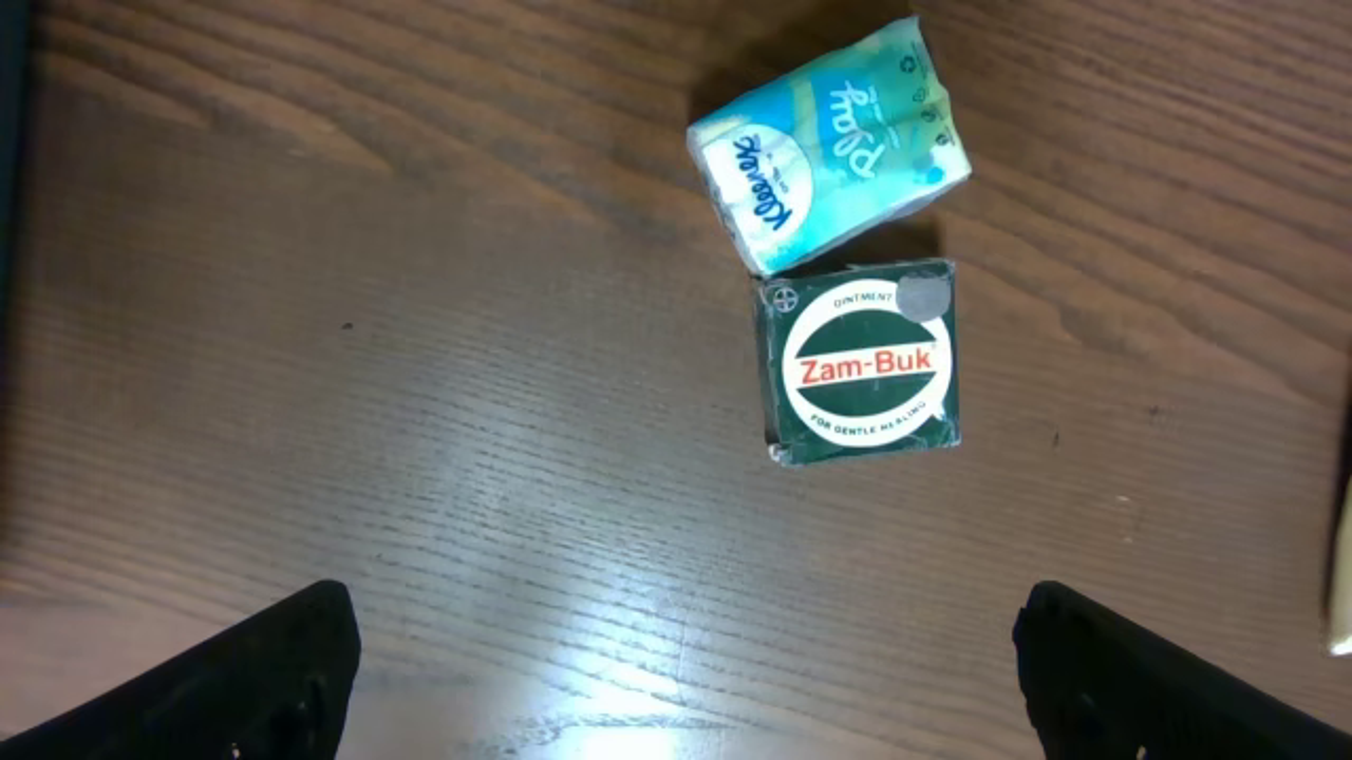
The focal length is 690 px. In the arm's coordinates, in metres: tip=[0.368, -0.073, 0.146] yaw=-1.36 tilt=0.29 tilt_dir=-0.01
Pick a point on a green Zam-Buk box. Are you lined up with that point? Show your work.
Green Zam-Buk box: at (856, 328)
Where the gripper would land: (651, 400)
Offset right in the image ≈ 0.066 m
Offset up in the image ≈ 0.029 m
Image right, in the arm's axes = (cos(yaw), sin(yaw)) = (cos(-1.36), sin(-1.36)) = (0.209, -0.978)
Image up, in the arm's axes = (-sin(yaw), cos(yaw)) = (0.978, 0.209)
Move = offset right × image right + offset up × image up = 0.066 × (0.209, -0.978) + 0.029 × (0.978, 0.209) = (0.042, -0.058) m
New position = tip + move = (0.368, -0.073) + (0.042, -0.058) = (0.410, -0.131) m
Distance to move = √(0.042² + (-0.058)²) = 0.072 m
Lined up (within 0.02 m)? 0.072 ≥ 0.02, so no
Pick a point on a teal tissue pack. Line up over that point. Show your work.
Teal tissue pack: at (829, 150)
Where the gripper would land: (651, 400)
Offset right in the image ≈ 0.051 m
Offset up in the image ≈ 0.082 m
Image right, in the arm's axes = (cos(yaw), sin(yaw)) = (cos(-1.36), sin(-1.36)) = (0.209, -0.978)
Image up, in the arm's axes = (-sin(yaw), cos(yaw)) = (0.978, 0.209)
Move = offset right × image right + offset up × image up = 0.051 × (0.209, -0.978) + 0.082 × (0.978, 0.209) = (0.091, -0.033) m
New position = tip + move = (0.368, -0.073) + (0.091, -0.033) = (0.459, -0.106) m
Distance to move = √(0.091² + (-0.033)²) = 0.097 m
Lined up already (within 0.02 m)? 0.097 ≥ 0.02, so no
